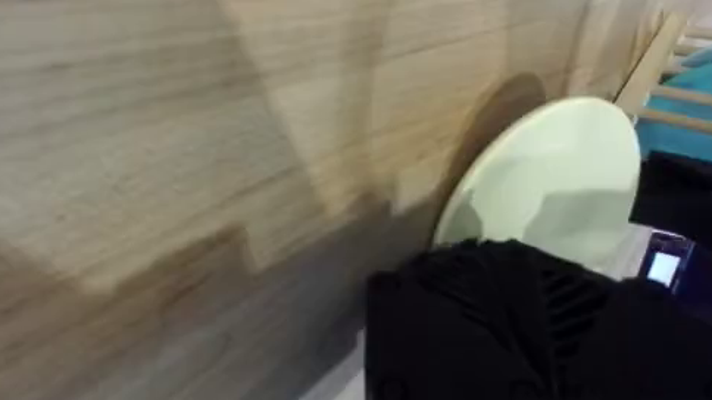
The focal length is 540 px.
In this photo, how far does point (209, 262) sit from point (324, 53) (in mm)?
51

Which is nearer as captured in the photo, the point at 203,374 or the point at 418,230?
the point at 203,374

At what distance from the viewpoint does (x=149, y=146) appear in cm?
9.1

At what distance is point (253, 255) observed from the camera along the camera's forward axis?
121mm

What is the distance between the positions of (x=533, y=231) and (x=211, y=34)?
0.161 meters

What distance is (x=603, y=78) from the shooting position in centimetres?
31.7

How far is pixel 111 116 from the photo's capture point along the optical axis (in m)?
0.084

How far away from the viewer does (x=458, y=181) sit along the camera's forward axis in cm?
19.8

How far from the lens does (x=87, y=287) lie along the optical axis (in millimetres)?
90

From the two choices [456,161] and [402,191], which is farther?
[456,161]

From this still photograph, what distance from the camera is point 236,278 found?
0.118m

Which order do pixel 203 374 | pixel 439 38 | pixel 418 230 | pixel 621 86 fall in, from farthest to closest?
pixel 621 86 → pixel 418 230 → pixel 439 38 → pixel 203 374

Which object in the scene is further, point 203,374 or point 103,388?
point 203,374

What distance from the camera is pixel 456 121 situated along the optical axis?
0.181 meters

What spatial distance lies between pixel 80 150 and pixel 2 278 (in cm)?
2.2

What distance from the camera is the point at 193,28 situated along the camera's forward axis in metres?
0.090

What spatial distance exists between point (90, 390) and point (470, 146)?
0.465 ft

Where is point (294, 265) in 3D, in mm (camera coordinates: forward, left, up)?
(134, 15, -16)

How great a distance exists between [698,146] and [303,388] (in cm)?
35.8

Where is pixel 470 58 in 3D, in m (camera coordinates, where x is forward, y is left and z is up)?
(0.174, -0.037, 0.046)

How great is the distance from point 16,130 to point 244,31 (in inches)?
1.67

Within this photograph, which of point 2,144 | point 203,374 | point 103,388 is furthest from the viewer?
point 203,374

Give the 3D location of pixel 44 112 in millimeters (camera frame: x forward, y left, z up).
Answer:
(76, 44, 12)
